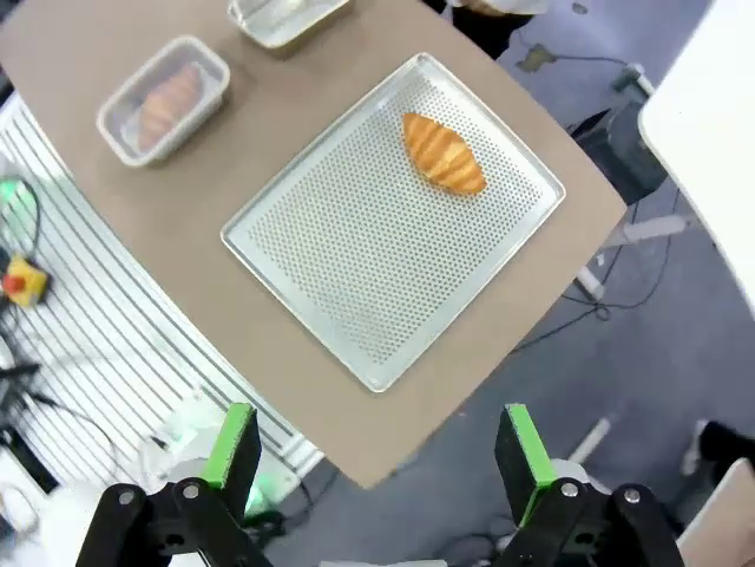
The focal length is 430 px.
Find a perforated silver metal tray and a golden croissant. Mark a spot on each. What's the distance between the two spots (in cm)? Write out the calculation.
Perforated silver metal tray: pixel (375, 256), depth ~ 57.3 cm
Golden croissant: pixel (439, 152), depth ~ 53.9 cm
Offset in the image plane ~ 15.9 cm
Depth offset = 57.3 - 53.9 = 3.4 cm
Straight-line distance = sqrt(offset in the image plane**2 + depth offset**2) = sqrt(15.9**2 + 3.4**2) = 16.3 cm
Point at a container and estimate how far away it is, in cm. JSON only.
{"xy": [119, 115], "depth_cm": 51.3}
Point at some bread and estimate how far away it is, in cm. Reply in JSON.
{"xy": [174, 97], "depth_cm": 52.5}
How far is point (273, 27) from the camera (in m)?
0.567
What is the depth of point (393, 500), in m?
1.493
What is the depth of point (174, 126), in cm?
53.0
